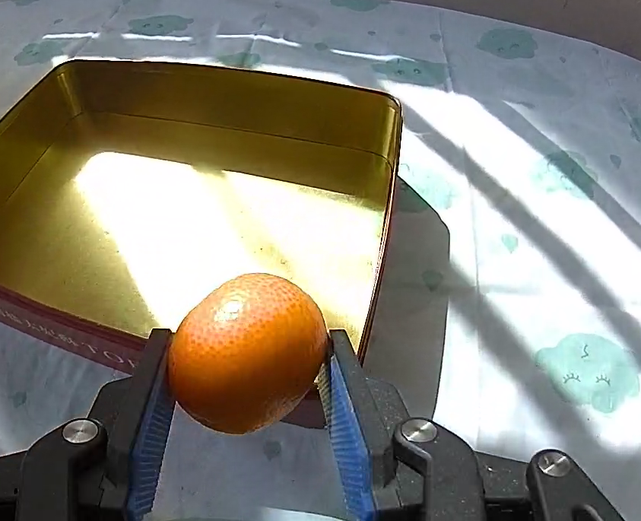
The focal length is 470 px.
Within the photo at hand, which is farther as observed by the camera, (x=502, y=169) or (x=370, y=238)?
(x=502, y=169)

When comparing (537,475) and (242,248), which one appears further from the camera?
(242,248)

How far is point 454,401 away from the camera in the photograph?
0.20m

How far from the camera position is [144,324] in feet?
0.71

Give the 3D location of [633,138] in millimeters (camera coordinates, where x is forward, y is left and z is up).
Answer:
(334, -280, 97)

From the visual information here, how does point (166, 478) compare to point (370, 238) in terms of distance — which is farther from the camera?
point (370, 238)

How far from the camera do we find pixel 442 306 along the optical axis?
0.23 m

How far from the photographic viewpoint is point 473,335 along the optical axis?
225 mm

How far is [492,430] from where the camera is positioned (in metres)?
0.20

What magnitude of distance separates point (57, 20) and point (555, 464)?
22.00 inches

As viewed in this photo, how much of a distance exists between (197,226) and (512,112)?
0.835 feet

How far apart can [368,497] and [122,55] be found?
0.41 m

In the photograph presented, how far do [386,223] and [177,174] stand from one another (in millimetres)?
144

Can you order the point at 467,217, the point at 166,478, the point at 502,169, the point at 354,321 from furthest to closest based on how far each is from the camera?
1. the point at 502,169
2. the point at 467,217
3. the point at 354,321
4. the point at 166,478

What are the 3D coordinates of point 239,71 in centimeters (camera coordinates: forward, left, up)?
(26.4, 4.7, 11.4)

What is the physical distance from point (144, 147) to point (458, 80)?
25.3 cm

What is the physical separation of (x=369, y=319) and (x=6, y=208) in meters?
0.24

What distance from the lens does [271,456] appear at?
0.19 m

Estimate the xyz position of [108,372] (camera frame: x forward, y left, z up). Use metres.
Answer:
(0.201, 0.098, -0.055)

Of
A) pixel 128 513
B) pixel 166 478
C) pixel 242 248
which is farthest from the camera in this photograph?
pixel 242 248

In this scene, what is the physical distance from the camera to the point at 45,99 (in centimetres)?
26.4

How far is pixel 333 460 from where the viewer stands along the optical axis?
187mm

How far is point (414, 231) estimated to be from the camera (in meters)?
0.26
